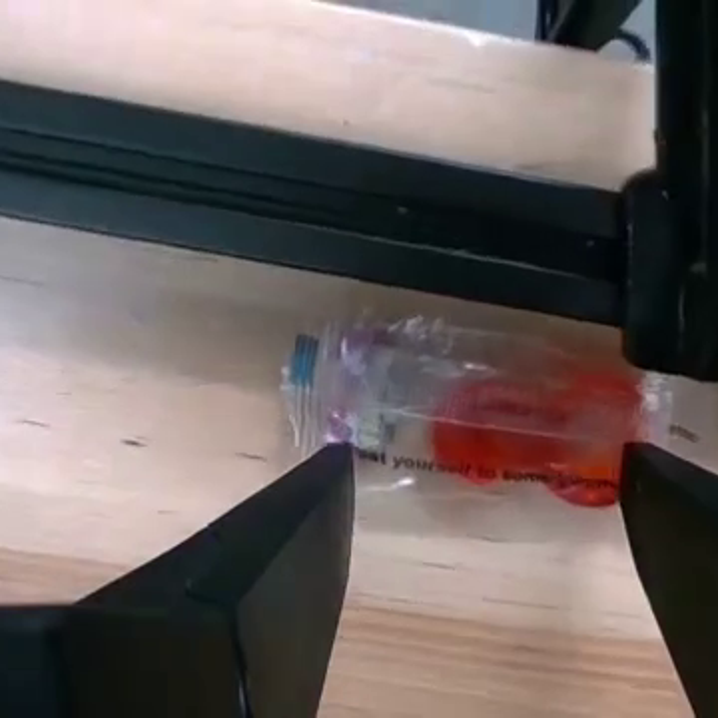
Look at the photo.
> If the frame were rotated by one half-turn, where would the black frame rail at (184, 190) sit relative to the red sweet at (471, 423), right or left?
Right
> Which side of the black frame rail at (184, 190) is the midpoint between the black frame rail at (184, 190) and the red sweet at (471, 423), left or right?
Right
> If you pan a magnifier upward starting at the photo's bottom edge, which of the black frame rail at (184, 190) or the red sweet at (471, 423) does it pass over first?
The red sweet
